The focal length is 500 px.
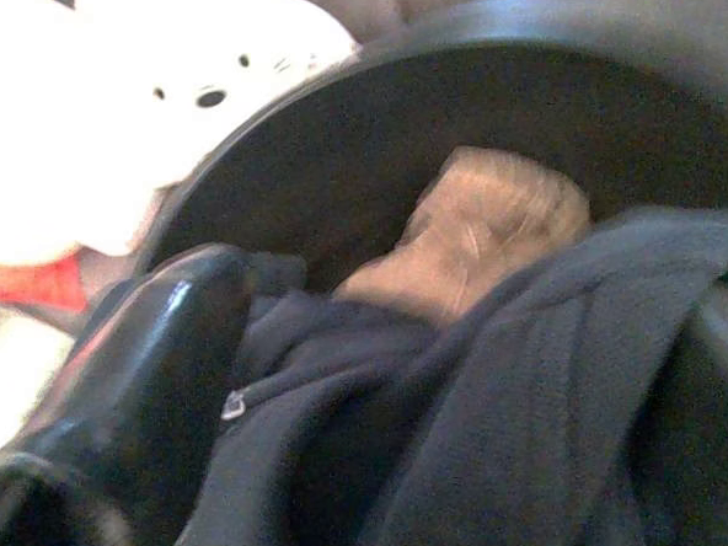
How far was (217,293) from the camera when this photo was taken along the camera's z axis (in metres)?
0.077

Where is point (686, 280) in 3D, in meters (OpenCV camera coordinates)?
(0.045, 0.001, 0.068)

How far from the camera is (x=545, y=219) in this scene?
28.0cm

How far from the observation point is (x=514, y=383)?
0.072m

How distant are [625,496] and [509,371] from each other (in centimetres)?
2.2

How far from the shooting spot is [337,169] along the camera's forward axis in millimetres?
309

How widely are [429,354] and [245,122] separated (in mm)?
222

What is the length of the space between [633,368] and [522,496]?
23mm

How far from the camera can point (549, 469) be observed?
0.219ft

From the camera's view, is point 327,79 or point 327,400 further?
point 327,79

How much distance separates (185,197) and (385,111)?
0.411ft

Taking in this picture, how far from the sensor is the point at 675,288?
68mm

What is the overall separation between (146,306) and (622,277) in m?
0.068

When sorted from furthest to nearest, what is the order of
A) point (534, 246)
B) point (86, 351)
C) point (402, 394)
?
1. point (534, 246)
2. point (402, 394)
3. point (86, 351)

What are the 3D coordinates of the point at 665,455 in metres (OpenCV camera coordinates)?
(0.043, 0.026, 0.069)

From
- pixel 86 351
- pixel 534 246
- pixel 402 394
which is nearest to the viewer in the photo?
pixel 86 351

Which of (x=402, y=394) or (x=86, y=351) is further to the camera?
(x=402, y=394)

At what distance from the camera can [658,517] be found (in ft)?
0.226

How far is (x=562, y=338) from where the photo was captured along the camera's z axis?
7.2cm

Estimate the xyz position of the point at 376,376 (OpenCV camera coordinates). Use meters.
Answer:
(0.003, 0.023, 0.112)

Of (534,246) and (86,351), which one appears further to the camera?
(534,246)

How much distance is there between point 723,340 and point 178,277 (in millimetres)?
75

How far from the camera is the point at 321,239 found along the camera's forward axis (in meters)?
0.323
